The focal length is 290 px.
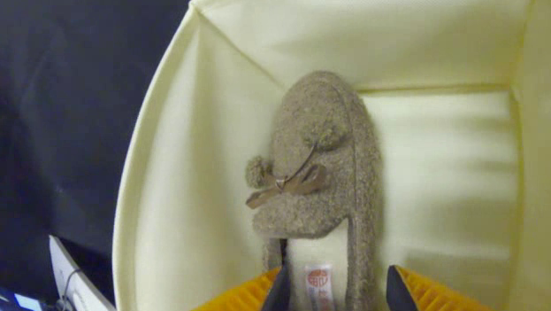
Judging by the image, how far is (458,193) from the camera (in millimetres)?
167

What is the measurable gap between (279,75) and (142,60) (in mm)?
678

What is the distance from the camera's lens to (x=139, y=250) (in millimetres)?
121

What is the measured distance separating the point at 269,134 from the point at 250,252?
3.94 inches

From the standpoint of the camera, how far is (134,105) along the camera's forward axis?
73.6 centimetres

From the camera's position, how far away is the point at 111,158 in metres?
0.721

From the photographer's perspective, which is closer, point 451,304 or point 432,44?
point 451,304

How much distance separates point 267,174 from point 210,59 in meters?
0.091

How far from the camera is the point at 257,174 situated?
191 mm

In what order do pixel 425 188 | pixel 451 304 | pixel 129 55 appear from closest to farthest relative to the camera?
pixel 451 304 → pixel 425 188 → pixel 129 55

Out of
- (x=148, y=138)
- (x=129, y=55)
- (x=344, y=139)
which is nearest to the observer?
(x=148, y=138)

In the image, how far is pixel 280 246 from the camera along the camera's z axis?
6.17 inches

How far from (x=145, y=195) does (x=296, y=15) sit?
135 millimetres

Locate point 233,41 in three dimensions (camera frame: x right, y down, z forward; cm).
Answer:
(-3.1, -8.3, 17.2)

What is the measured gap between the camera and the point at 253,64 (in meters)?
0.194

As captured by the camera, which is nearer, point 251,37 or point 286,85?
point 251,37

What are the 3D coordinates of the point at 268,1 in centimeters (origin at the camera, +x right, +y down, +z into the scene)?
(-0.9, -9.5, 13.5)

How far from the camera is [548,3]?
61 millimetres

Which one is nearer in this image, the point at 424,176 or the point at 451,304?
the point at 451,304

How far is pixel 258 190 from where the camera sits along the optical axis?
18.8 centimetres

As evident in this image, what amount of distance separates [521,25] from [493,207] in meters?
0.141

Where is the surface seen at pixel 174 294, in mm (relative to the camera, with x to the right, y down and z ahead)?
(-60, 84, 130)

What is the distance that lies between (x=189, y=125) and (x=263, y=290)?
10.4 cm
